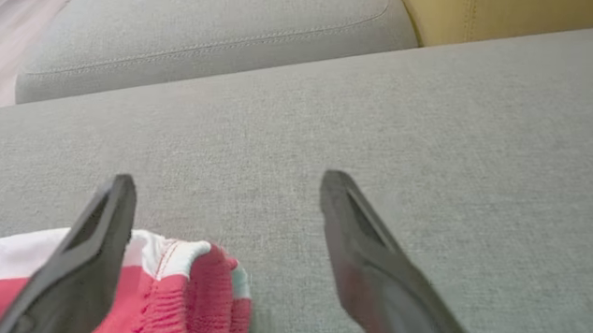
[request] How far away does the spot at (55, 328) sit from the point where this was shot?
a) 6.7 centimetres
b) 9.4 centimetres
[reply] a) 6.7 centimetres
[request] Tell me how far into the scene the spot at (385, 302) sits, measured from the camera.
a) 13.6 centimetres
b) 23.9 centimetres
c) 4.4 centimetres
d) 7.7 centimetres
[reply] d) 7.7 centimetres
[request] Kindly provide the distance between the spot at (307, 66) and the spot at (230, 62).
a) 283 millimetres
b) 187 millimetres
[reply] b) 187 millimetres
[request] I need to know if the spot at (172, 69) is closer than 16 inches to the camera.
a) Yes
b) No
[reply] b) No
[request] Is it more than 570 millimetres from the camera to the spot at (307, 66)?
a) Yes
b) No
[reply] b) No
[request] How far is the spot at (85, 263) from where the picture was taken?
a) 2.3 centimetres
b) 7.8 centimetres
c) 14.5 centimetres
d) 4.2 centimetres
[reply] b) 7.8 centimetres
